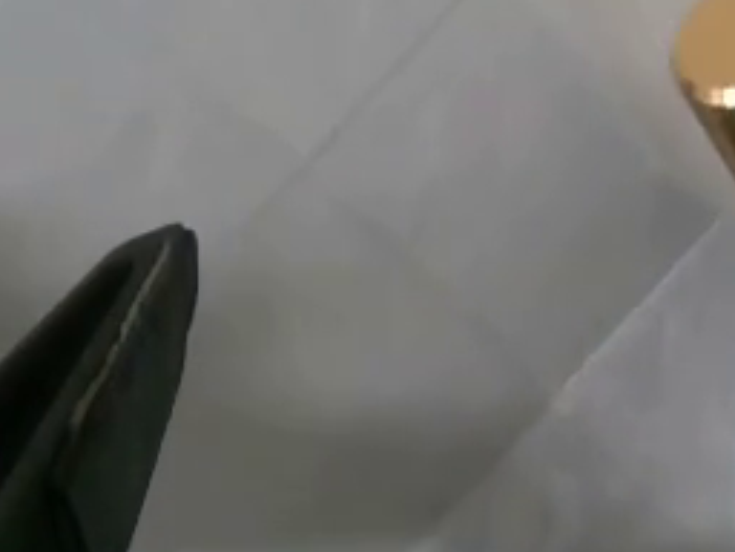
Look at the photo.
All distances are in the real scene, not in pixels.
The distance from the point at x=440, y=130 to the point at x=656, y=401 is 37.7 centimeters.
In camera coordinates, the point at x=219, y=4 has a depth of 54.6 centimeters.
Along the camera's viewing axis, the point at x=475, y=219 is 70.0 centimeters out.
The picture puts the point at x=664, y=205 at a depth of 76.1 centimeters.
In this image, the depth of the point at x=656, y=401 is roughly 85.8 centimeters.
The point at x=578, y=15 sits 62.9 centimeters from the camera.
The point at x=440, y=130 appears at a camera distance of 64.4 centimeters.
